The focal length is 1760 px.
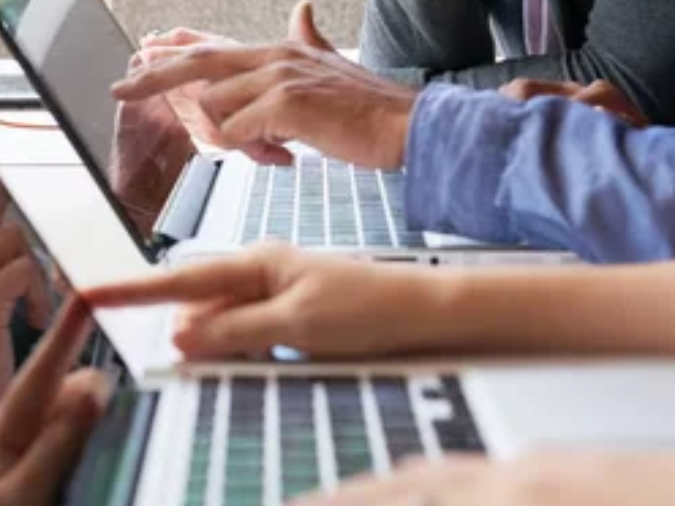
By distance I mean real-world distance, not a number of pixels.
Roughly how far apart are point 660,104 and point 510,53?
1.27 ft

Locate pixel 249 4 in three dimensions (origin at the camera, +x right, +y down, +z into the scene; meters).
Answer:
(-0.16, -0.44, 3.08)

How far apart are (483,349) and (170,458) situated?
0.19 metres

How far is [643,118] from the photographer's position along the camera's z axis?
5.02 ft

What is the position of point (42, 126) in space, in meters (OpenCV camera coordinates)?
(-0.31, -0.13, 1.80)

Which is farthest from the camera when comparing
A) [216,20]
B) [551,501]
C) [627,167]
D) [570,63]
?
[216,20]

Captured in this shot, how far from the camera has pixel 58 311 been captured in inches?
29.5

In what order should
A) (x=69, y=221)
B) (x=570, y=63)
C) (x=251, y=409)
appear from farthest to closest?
(x=570, y=63), (x=69, y=221), (x=251, y=409)

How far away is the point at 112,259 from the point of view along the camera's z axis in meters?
1.10

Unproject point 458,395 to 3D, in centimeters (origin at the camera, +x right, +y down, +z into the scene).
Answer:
(5, 6, 71)

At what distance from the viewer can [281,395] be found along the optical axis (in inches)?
28.5

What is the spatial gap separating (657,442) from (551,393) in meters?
0.08

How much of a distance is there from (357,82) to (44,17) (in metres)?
0.22

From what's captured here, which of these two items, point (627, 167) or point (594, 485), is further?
point (627, 167)

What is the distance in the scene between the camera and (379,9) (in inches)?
74.3

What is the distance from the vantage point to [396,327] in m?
0.77

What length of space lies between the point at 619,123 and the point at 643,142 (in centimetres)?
4

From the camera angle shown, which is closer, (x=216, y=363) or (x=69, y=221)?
(x=216, y=363)

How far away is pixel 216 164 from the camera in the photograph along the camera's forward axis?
1.46m

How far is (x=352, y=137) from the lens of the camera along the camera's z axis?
3.67 feet

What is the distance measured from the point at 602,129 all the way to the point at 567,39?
2.75 feet

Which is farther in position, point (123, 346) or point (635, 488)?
point (123, 346)

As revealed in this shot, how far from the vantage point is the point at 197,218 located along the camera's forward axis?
1.21 m
